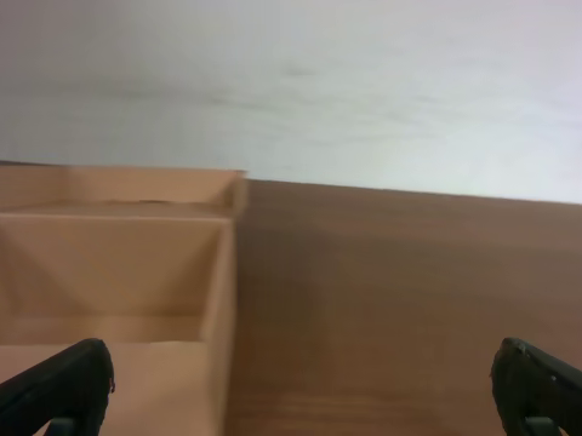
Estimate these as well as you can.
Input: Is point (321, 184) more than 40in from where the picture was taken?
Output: Nope
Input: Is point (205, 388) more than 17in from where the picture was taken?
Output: Nope
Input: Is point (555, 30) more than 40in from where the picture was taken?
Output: Nope
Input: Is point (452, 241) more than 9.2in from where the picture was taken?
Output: Yep
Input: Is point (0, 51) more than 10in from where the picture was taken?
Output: Yep
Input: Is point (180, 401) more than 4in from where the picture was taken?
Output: Yep
